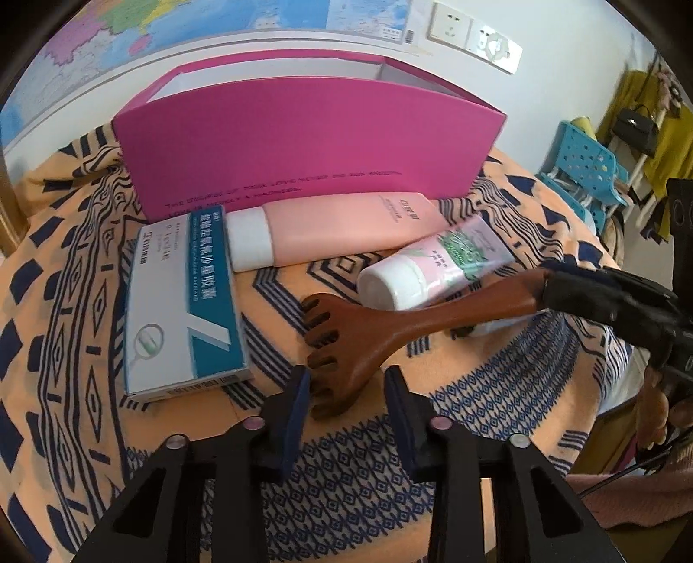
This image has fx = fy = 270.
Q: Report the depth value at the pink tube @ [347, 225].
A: 16.0 centimetres, roughly.
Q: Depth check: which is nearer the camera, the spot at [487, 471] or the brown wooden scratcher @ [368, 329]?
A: Going with the spot at [487, 471].
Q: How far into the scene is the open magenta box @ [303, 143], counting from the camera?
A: About 14.3 centimetres from the camera.
